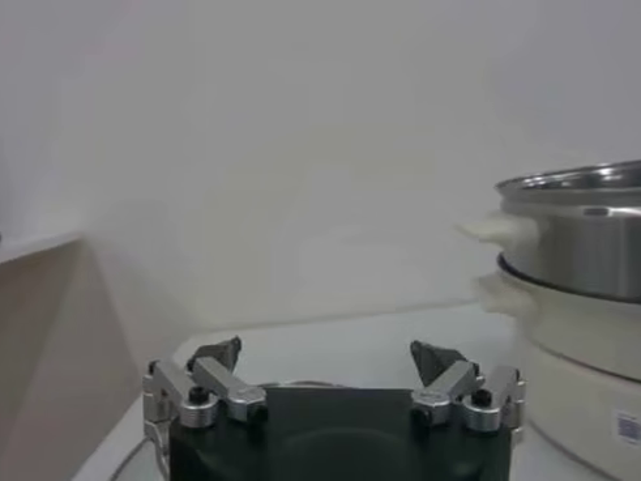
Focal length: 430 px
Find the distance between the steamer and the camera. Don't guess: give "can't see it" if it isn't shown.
275 mm.
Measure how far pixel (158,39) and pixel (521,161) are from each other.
621 mm.
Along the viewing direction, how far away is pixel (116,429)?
492 mm.
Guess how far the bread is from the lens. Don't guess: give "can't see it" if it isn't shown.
can't see it
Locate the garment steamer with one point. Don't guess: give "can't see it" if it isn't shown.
can't see it
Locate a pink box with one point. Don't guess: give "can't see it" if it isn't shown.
can't see it
